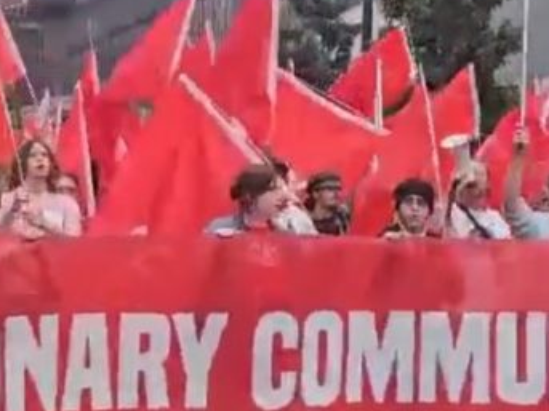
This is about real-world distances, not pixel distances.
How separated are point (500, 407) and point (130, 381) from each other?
5.88 ft

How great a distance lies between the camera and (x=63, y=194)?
767cm

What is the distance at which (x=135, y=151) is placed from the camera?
24.0 ft

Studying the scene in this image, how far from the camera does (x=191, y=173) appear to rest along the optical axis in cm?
712

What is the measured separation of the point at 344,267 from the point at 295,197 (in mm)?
1066

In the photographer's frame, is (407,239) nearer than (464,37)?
Yes

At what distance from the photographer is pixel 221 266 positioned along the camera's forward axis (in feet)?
21.3

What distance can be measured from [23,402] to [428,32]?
16.5m

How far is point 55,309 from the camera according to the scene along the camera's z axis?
6174mm

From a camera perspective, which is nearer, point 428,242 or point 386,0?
point 428,242

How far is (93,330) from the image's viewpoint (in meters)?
6.24

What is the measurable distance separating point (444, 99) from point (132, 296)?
5504 millimetres

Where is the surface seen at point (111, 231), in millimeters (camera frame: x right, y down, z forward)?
(-821, 129, 7400)

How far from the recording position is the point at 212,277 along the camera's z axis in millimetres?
6481

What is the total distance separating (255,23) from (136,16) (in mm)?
54491

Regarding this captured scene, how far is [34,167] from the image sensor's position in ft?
23.4

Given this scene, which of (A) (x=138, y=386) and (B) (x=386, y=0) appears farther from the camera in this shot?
(B) (x=386, y=0)

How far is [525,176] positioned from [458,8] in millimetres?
10666

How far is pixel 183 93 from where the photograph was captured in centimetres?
713

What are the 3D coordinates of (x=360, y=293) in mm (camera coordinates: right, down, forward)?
(393, 401, 6729)

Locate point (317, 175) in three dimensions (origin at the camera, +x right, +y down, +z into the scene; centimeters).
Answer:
(22, -16, 769)
